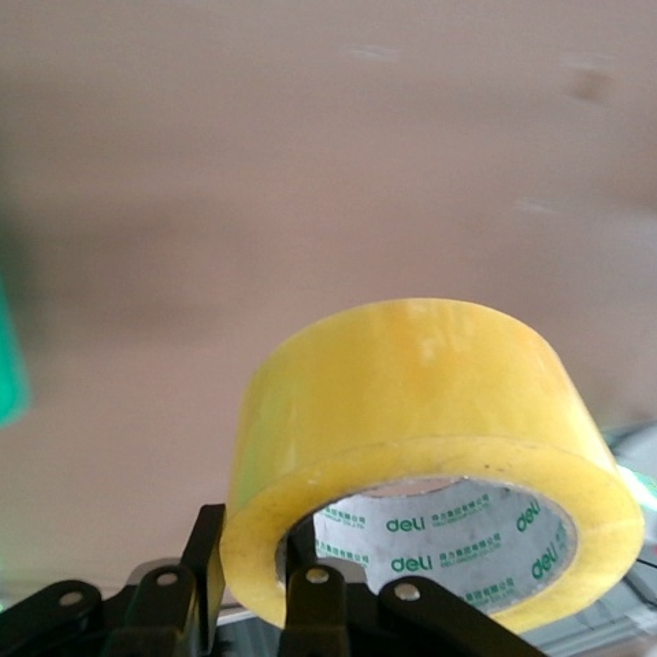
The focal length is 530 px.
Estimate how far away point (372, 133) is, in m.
0.445
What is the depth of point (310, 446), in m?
0.115
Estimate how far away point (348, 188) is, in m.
0.465
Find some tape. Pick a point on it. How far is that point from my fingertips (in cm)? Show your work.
Where the fingertips would meet: pixel (257, 535), depth ≈ 16.4 cm
Tape: pixel (420, 424), depth ≈ 10.9 cm
Ahead = object depth - fingertip depth = 10.9 - 16.4 = -5.5 cm
Right of the fingertips ≈ 3.7 cm
Down from the fingertips ≈ -4.4 cm
Distance = √(ahead² + right² + down²) = √((-5.5)² + 3.7² + (-4.4)²) = 8.0 cm
